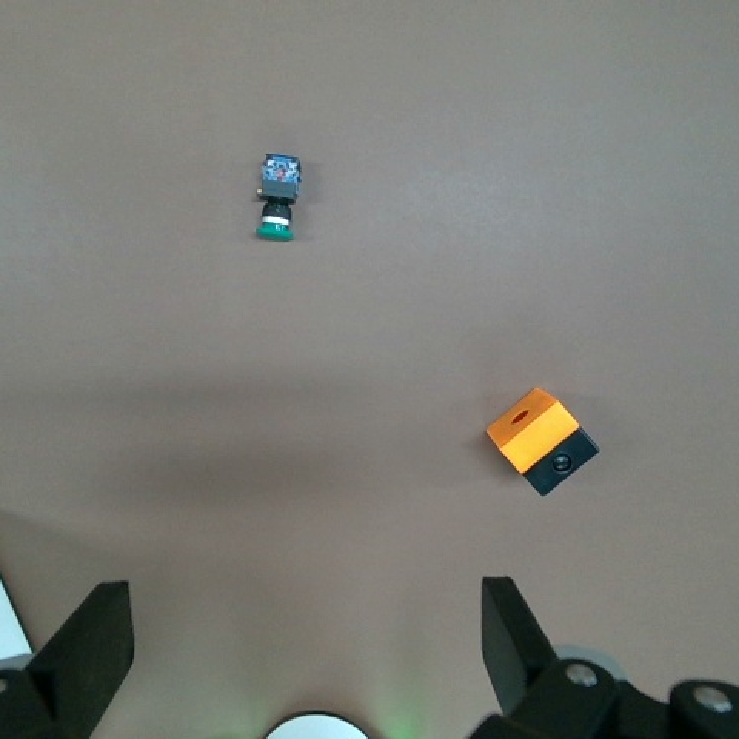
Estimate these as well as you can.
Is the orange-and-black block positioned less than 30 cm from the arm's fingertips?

no

